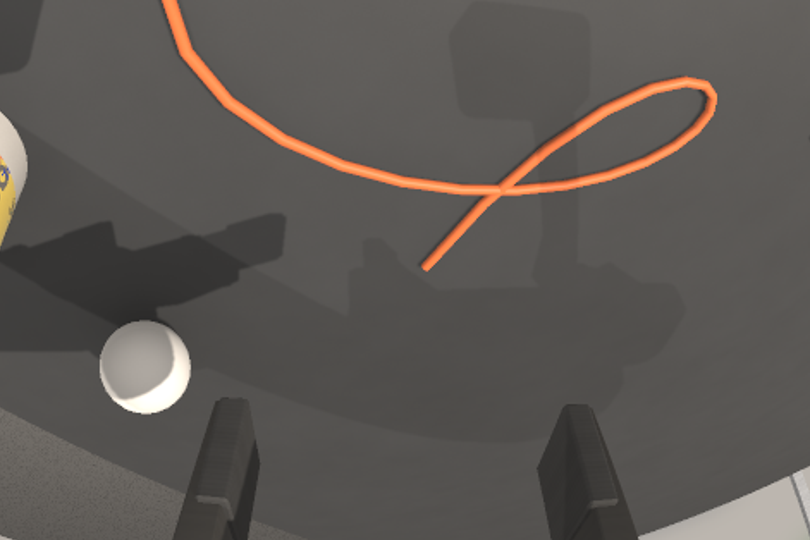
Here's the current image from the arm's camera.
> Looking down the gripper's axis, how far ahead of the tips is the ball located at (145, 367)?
Counting only the direction the gripper points, the ball located at (145, 367) is ahead of the jaw tips by 8.5 centimeters.
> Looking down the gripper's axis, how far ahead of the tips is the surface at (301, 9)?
Counting only the direction the gripper points, the surface at (301, 9) is ahead of the jaw tips by 9.2 centimeters.
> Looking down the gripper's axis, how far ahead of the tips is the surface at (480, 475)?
Counting only the direction the gripper points, the surface at (480, 475) is ahead of the jaw tips by 22.0 centimeters.
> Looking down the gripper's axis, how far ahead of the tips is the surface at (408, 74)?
Counting only the direction the gripper points, the surface at (408, 74) is ahead of the jaw tips by 10.3 centimeters.
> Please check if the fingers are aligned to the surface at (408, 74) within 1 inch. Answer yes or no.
no
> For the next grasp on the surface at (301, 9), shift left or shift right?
With the gripper as reference, the surface at (301, 9) sits to the left.
